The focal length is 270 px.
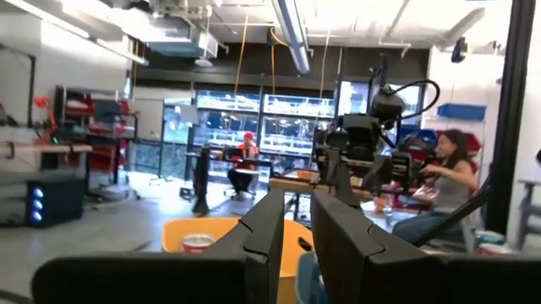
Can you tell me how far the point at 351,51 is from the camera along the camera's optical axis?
4.685m

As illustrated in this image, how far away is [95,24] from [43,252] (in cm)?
334.3

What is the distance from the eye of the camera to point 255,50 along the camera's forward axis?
4999 mm

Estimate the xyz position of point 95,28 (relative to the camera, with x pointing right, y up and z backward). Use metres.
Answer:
(-2.638, 1.873, -4.006)

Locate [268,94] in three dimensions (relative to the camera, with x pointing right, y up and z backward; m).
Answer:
(-0.088, 1.085, -4.914)

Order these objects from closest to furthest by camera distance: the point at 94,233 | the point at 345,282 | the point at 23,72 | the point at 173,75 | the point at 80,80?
1. the point at 345,282
2. the point at 94,233
3. the point at 23,72
4. the point at 80,80
5. the point at 173,75

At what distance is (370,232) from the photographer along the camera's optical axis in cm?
6.9

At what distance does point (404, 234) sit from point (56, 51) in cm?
495.8

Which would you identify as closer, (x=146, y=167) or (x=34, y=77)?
(x=34, y=77)

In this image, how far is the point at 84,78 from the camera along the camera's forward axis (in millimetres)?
4276

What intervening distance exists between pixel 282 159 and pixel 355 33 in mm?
2348

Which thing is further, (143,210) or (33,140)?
(143,210)

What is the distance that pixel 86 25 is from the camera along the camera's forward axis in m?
3.885

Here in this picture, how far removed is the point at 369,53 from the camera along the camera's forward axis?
4.619 metres

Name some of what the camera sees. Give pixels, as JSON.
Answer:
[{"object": "seated person", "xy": [444, 176]}]

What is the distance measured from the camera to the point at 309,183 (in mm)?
2046

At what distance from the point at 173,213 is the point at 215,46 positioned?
309.2 centimetres

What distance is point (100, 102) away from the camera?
392.6 cm
